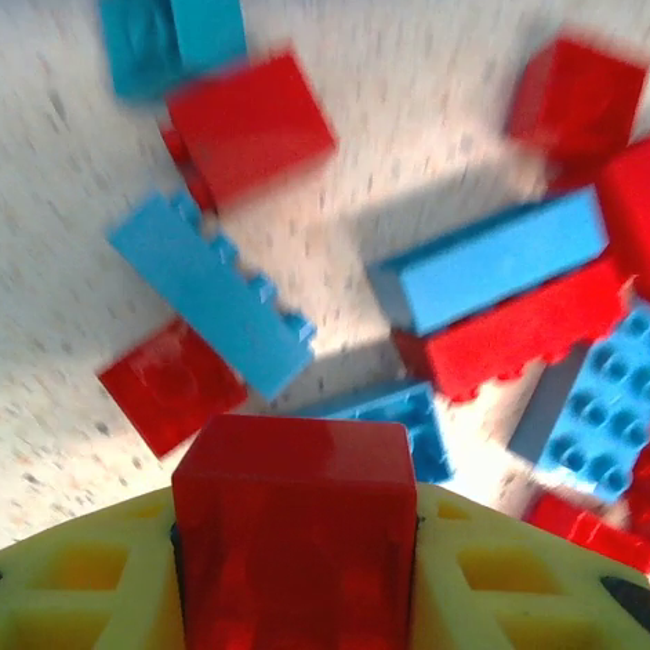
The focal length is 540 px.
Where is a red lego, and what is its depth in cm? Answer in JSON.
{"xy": [297, 508], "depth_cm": 7.0}
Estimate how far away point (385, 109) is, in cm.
18.2
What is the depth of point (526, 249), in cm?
15.6
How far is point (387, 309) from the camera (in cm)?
17.7
